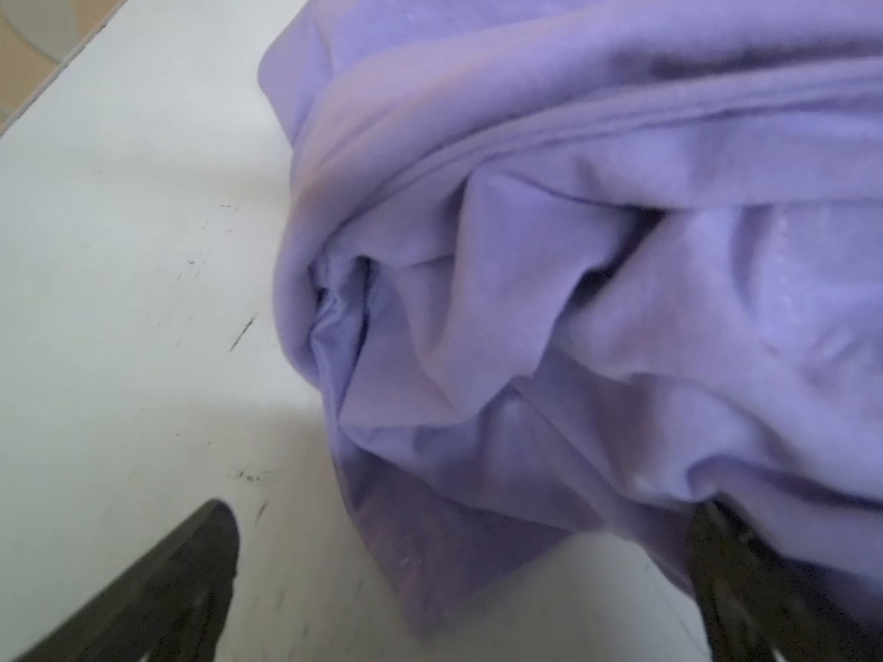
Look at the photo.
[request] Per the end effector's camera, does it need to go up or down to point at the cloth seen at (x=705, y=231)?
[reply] Go up.
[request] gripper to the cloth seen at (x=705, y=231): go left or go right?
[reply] Right for the cloth seen at (x=705, y=231).
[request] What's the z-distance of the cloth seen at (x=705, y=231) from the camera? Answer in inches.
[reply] I'd say 2.6 inches.
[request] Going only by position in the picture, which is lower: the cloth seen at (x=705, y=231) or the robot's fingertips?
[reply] In the picture, the robot's fingertips appear lower than the cloth seen at (x=705, y=231).
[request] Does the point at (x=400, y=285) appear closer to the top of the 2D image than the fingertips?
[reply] Yes.
